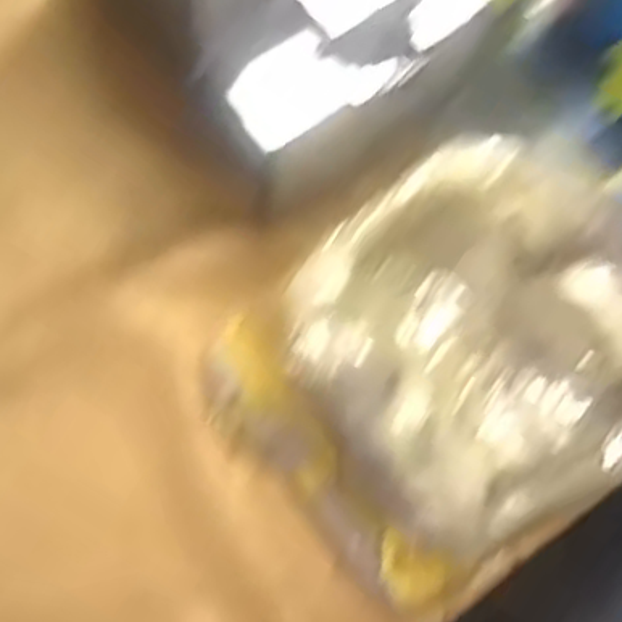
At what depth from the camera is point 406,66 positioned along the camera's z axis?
0.445 metres

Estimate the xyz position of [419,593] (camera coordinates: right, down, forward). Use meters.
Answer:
(0.049, 0.126, 0.440)

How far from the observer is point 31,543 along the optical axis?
438 mm

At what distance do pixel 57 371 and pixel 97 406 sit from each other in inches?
1.05

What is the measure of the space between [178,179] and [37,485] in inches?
6.32

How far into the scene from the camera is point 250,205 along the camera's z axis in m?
0.483

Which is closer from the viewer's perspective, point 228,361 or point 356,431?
point 356,431

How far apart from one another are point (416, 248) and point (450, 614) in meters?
0.169

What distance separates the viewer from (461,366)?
469 millimetres

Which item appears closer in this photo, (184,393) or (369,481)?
(369,481)

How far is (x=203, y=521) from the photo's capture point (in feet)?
1.475

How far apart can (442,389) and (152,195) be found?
167mm

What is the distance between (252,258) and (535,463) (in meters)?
0.163

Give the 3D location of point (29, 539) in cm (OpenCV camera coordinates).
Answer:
(-12.8, 10.4, 44.0)

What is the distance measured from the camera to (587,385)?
45.5 centimetres

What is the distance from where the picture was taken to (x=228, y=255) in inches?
18.97

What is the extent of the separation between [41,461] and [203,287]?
0.370 feet

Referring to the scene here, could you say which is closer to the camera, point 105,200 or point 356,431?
point 356,431

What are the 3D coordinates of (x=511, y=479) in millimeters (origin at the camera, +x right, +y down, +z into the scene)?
(89, 75, 445)

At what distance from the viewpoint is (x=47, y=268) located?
0.481m

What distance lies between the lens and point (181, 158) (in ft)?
1.598
